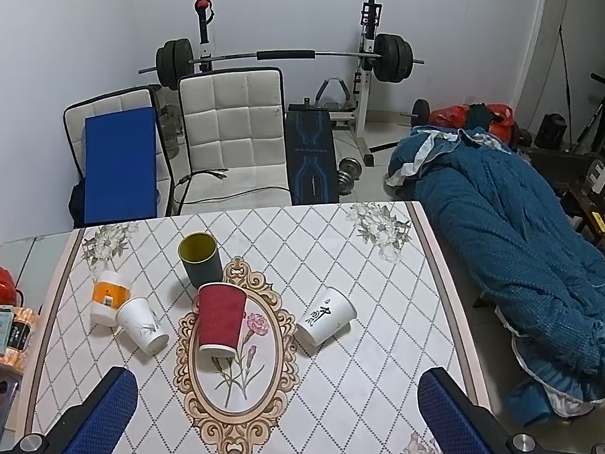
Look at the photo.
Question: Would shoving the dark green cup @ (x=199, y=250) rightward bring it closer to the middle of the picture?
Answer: Yes

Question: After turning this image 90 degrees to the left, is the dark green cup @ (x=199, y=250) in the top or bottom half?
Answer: Bottom

